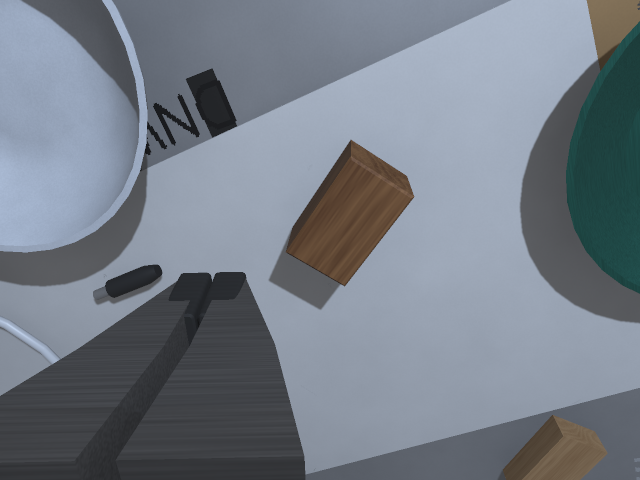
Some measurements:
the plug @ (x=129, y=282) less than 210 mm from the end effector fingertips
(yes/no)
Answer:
Yes.
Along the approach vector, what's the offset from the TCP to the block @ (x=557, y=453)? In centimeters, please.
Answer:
In the pointing direction, the distance still to close between the jaws and the block @ (x=557, y=453) is 7.9 cm.
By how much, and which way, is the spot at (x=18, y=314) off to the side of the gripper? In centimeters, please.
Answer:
The side offset from the fingertips to the spot at (x=18, y=314) works out to 14.1 cm left.
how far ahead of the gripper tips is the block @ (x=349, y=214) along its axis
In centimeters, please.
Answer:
The block @ (x=349, y=214) lies ahead of the gripper tips, along the gripper axis, by 7.0 cm.
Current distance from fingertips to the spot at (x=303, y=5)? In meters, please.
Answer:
From the fingertips, the distance to the spot at (x=303, y=5) comes to 0.127 m.
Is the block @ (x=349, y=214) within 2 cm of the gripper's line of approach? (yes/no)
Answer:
No.
